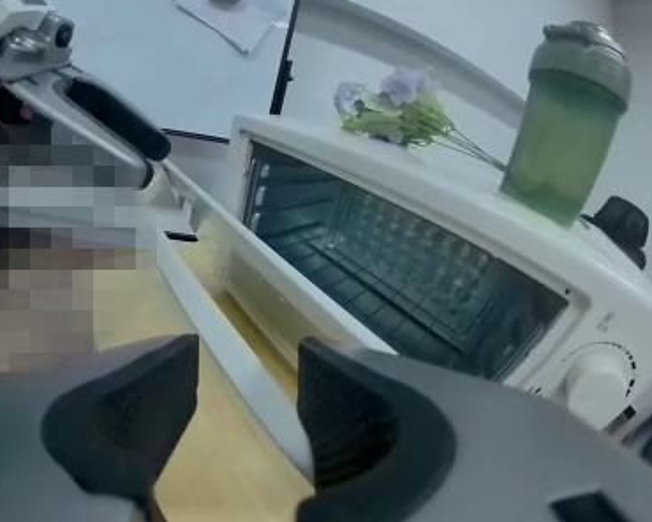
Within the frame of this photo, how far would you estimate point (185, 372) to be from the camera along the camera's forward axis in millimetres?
84

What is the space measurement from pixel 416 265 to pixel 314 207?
198 mm

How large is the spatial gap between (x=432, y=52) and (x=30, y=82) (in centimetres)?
162.9

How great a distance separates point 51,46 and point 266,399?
0.790ft

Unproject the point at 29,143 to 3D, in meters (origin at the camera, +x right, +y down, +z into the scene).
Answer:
(-0.158, -0.057, 0.076)

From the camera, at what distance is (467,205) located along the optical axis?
6.33 inches

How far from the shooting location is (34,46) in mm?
59

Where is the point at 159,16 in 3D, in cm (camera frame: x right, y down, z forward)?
(-47.5, -74.8, 48.7)

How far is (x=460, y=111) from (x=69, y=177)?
1874 mm

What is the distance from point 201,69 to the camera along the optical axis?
646mm

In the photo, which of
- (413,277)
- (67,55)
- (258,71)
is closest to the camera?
(67,55)

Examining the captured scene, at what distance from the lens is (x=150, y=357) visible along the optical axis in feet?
0.224

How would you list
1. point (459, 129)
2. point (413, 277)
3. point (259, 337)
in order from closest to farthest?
point (259, 337), point (413, 277), point (459, 129)

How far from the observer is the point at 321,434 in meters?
0.090

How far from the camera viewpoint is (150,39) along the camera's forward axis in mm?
520

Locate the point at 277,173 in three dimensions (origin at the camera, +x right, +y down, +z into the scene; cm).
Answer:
(-6.2, -11.6, 33.6)

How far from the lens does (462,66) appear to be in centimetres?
121.2

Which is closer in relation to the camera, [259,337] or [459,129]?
[259,337]

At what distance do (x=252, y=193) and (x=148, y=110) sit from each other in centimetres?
71.5

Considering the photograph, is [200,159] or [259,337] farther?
[200,159]

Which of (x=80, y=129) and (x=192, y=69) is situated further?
(x=192, y=69)

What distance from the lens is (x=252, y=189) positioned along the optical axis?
32.1 cm

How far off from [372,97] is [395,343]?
1.097ft
